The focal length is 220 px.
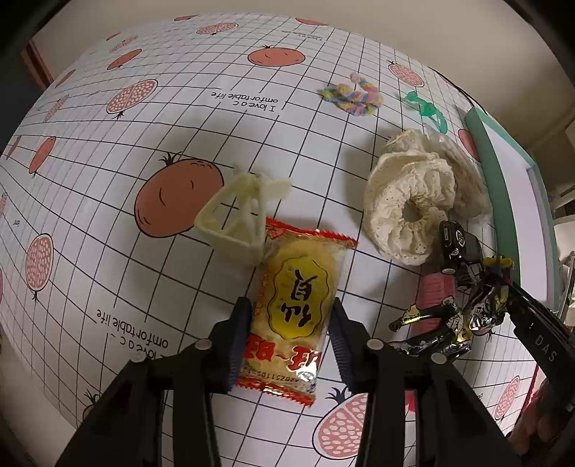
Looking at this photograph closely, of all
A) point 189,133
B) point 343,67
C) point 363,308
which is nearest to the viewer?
point 363,308

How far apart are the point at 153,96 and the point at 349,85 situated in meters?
0.203

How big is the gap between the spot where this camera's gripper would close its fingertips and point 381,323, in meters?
0.067

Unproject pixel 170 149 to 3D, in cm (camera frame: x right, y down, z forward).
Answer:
(-9.6, -8.1, 15.1)

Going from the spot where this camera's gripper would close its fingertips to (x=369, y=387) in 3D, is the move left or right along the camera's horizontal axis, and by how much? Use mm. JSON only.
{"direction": "right", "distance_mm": 30}

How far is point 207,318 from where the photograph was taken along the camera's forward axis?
125 mm

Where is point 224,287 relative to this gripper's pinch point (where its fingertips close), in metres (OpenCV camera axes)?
(-0.038, -0.010, 0.000)

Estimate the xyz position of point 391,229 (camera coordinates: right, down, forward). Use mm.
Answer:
(69, -12, 134)

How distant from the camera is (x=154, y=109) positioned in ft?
0.528

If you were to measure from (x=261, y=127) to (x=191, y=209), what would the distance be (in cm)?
8.9

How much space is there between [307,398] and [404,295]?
96 mm

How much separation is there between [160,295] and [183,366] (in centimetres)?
7.7

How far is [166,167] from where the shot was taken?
0.146m

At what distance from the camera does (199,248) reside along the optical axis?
13.4cm

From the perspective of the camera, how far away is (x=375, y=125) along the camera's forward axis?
17.8 cm

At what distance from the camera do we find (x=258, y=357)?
0.329 ft

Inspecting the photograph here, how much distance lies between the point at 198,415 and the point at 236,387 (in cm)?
8.2

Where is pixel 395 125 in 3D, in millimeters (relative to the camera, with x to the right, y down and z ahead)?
(111, -125, 182)

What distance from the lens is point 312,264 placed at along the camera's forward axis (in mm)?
112

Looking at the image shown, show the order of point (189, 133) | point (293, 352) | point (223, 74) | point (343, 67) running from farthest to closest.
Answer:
point (343, 67), point (223, 74), point (189, 133), point (293, 352)

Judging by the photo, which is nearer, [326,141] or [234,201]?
[234,201]

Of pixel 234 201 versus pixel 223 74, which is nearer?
pixel 234 201

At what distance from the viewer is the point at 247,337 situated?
10.2 centimetres

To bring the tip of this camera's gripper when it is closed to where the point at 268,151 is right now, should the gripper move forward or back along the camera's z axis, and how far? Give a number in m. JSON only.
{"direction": "forward", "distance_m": 0.026}

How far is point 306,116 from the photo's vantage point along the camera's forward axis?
6.71 inches

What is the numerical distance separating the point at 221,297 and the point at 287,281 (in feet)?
0.154

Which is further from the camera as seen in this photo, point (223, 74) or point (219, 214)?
point (223, 74)
